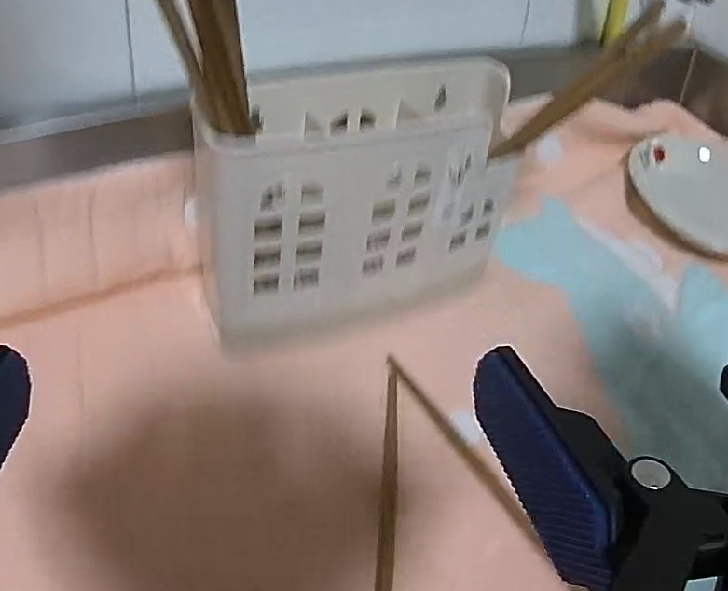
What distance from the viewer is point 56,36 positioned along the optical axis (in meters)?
0.270

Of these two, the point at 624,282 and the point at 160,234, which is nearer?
the point at 160,234

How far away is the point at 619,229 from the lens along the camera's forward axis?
473 millimetres

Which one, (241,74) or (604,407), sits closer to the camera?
(241,74)

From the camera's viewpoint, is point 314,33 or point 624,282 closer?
point 314,33

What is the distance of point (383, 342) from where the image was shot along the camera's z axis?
0.354 m

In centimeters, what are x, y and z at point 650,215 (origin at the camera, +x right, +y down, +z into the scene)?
(27.2, -6.2, 49.0)

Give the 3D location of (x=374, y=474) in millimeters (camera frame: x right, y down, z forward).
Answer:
(8, 92, 287)

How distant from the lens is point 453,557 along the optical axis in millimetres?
258

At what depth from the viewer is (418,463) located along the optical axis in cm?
29.5

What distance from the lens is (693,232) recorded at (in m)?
0.450

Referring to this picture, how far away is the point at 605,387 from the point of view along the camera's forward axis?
13.62 inches

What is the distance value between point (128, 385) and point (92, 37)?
20.5 centimetres

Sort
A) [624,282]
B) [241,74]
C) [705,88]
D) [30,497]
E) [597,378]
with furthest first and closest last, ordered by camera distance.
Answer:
[705,88]
[624,282]
[597,378]
[30,497]
[241,74]

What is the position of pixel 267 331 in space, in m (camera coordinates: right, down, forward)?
(-0.055, 0.021, 0.327)

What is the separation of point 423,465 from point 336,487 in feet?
0.156

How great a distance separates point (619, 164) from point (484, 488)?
0.377 meters

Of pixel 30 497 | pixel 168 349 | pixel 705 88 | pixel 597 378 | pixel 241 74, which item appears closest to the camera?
pixel 241 74

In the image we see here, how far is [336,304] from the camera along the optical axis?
33.3 centimetres

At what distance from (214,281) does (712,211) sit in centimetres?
47.7

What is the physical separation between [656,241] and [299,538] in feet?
1.274

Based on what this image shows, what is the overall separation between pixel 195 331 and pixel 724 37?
669 mm

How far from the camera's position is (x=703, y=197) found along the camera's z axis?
0.508 meters
